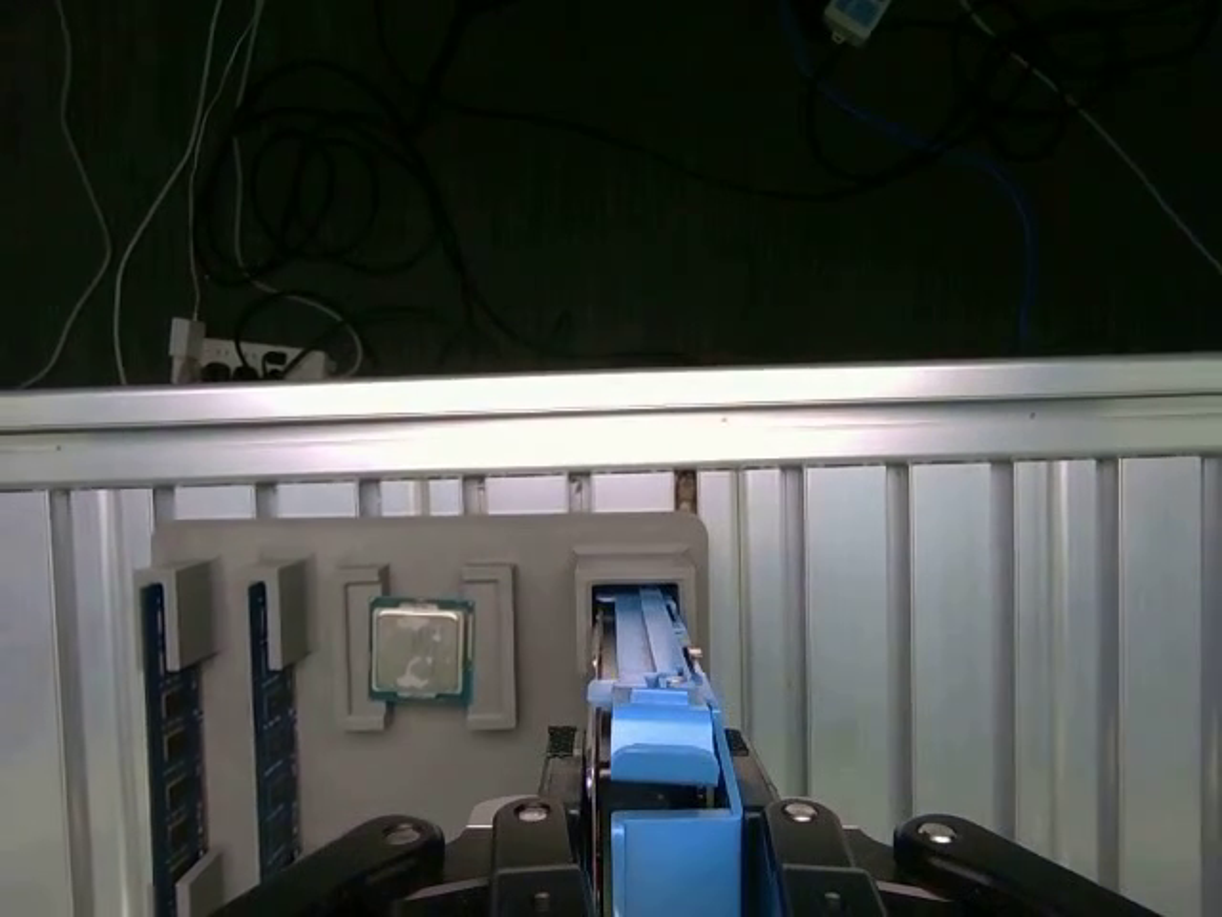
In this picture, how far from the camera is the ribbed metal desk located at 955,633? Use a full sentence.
The ribbed metal desk located at 955,633 lies at roughly 28.5 centimetres from the camera.
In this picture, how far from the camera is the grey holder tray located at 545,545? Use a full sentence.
The grey holder tray located at 545,545 lies at roughly 27.7 centimetres from the camera.
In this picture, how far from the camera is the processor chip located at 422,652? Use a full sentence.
The processor chip located at 422,652 lies at roughly 26.7 centimetres from the camera.
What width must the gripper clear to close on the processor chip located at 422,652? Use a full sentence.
A gripper closing on the processor chip located at 422,652 needs an opening of about 3.7 centimetres.
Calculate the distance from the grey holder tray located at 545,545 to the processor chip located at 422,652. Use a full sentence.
The 3D distance between the grey holder tray located at 545,545 and the processor chip located at 422,652 comes to 5.7 centimetres.
